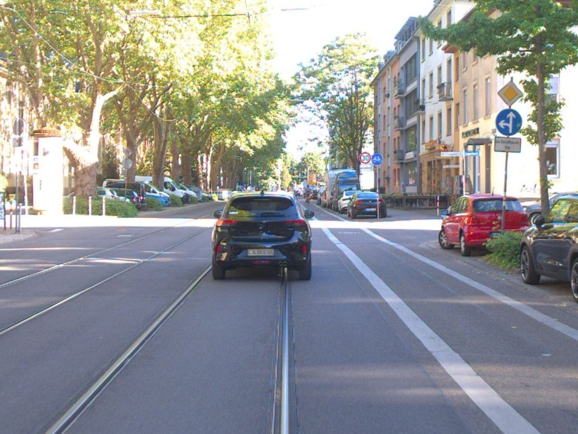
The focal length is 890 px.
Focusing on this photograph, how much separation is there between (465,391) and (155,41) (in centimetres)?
3921

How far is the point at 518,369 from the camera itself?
791cm

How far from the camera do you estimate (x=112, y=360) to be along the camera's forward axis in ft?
27.0

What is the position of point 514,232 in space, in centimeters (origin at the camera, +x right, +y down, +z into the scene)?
(535, 37, 2097)

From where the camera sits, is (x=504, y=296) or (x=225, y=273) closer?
(x=504, y=296)

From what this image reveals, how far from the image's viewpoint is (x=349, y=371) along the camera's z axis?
7.67 metres

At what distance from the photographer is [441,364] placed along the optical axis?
8.05 meters

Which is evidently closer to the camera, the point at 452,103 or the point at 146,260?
the point at 146,260

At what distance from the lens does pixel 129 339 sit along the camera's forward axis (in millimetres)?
9315

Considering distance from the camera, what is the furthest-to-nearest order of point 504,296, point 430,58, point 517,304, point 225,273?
point 430,58, point 225,273, point 504,296, point 517,304

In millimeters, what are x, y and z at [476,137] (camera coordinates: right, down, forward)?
(9934, -3991, 46786)

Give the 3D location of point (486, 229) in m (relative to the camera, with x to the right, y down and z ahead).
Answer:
(4.71, 0.27, 21.07)

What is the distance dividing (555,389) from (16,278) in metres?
11.4

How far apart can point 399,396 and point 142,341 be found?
3.39m

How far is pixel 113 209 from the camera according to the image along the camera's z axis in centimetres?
4706

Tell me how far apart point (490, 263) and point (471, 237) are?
74.8 inches

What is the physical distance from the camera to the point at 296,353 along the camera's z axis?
858cm

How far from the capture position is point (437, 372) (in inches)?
305

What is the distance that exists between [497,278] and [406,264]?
2782 millimetres

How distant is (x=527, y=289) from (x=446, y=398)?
8.62 metres

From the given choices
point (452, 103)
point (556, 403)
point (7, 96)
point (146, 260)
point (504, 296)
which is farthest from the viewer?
point (7, 96)

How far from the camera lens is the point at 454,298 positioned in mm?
13310
